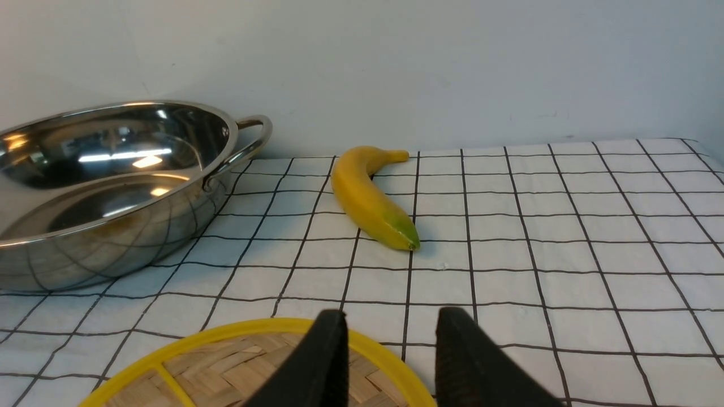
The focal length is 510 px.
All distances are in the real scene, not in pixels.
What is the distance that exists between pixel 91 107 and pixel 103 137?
34mm

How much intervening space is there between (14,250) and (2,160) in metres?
0.211

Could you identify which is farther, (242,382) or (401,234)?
(401,234)

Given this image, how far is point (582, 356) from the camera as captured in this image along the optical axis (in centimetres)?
32.3

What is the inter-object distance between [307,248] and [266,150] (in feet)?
0.670

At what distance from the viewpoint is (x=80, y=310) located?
0.399 metres

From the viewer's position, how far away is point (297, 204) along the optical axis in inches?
19.85

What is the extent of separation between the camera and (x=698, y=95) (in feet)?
1.786

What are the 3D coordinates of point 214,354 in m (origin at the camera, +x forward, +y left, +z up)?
(0.320, 0.099, -0.088)

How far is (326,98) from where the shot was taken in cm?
56.2

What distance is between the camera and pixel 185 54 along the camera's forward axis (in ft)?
1.785

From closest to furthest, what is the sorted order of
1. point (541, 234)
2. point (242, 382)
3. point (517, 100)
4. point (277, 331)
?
point (242, 382), point (277, 331), point (541, 234), point (517, 100)

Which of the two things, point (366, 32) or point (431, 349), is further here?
point (366, 32)

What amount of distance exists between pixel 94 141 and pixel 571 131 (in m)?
0.523

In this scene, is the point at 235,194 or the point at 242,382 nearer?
the point at 242,382

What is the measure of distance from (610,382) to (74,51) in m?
0.586

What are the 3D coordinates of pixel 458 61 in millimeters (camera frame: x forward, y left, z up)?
(533, -89, 157)

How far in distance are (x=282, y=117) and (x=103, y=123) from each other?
0.626 ft

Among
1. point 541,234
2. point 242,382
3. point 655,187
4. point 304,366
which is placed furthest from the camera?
point 655,187

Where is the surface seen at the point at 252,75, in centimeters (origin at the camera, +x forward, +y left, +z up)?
(55.3, 12.9, 14.8)

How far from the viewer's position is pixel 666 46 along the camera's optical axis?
1.689 ft

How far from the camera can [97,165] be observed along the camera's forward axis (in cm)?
56.3

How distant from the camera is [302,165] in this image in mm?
576
